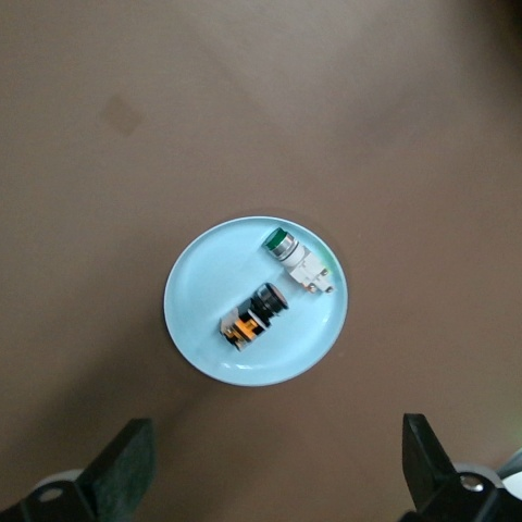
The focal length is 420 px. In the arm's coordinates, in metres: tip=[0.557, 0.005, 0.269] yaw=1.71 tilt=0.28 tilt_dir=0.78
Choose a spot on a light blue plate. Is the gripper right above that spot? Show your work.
Light blue plate: at (196, 314)
Spot straight below the gripper: (250, 244)
Gap right in the image ≈ -0.059 m
Gap up in the image ≈ -0.070 m
Image right, in the arm's axes = (cos(yaw), sin(yaw)) = (cos(1.71), sin(1.71)) = (-0.139, 0.990)
Image up, in the arm's axes = (-sin(yaw), cos(yaw)) = (-0.990, -0.139)
Move = gap right × image right + gap up × image up = -0.059 × (-0.139, 0.990) + (-0.070) × (-0.990, -0.139) = (0.078, -0.049) m
Goal = tip + move = (0.557, 0.005) + (0.078, -0.049) = (0.635, -0.044) m
Length of the move = √(0.078² + (-0.049)²) = 0.092 m
Lined up (within 0.02 m)? 0.092 ≥ 0.02, so no
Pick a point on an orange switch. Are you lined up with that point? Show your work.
Orange switch: at (252, 317)
Spot straight below the gripper: (250, 244)
Gap right in the image ≈ -0.003 m
Gap up in the image ≈ -0.063 m
Image right, in the arm's axes = (cos(yaw), sin(yaw)) = (cos(1.71), sin(1.71)) = (-0.139, 0.990)
Image up, in the arm's axes = (-sin(yaw), cos(yaw)) = (-0.990, -0.139)
Move = gap right × image right + gap up × image up = -0.003 × (-0.139, 0.990) + (-0.063) × (-0.990, -0.139) = (0.063, 0.006) m
Goal = tip + move = (0.557, 0.005) + (0.063, 0.006) = (0.620, 0.011) m
Length of the move = √(0.063² + 0.006²) = 0.063 m
Lined up (within 0.02 m)? 0.063 ≥ 0.02, so no
